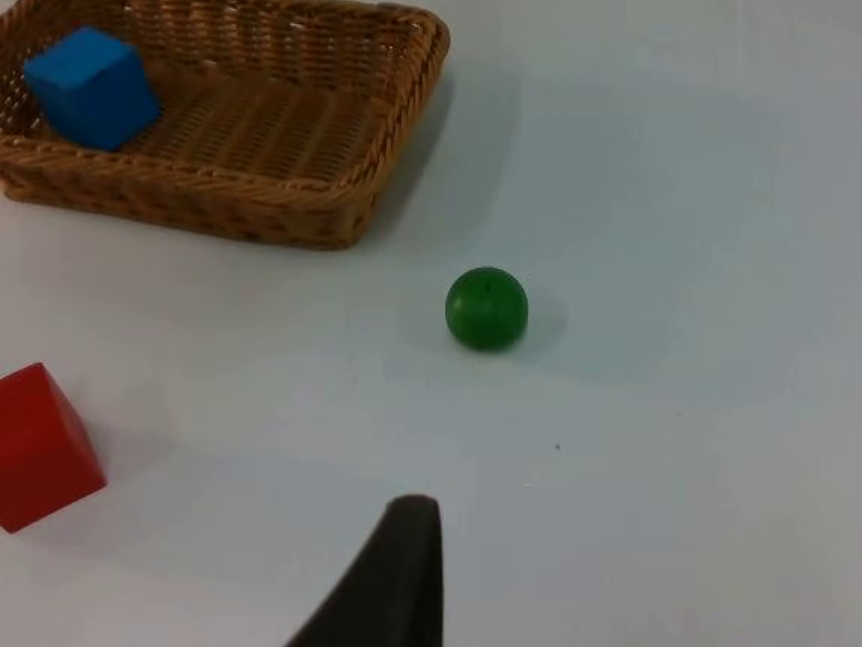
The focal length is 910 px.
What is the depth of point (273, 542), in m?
0.414
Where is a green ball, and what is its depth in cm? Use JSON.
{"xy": [486, 307], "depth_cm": 45.6}
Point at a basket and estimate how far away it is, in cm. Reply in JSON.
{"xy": [301, 220], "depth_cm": 50.4}
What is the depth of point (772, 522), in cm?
40.6
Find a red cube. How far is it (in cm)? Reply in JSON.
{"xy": [38, 444], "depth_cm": 39.7}
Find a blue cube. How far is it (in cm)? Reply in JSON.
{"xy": [92, 86], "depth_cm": 55.0}
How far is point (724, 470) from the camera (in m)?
0.424
